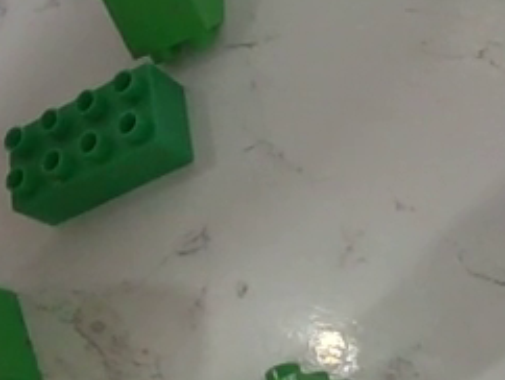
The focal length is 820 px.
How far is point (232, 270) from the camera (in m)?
0.258
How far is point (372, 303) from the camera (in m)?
0.234
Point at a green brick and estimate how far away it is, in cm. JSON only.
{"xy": [119, 136], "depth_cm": 26.3}
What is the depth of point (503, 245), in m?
0.223
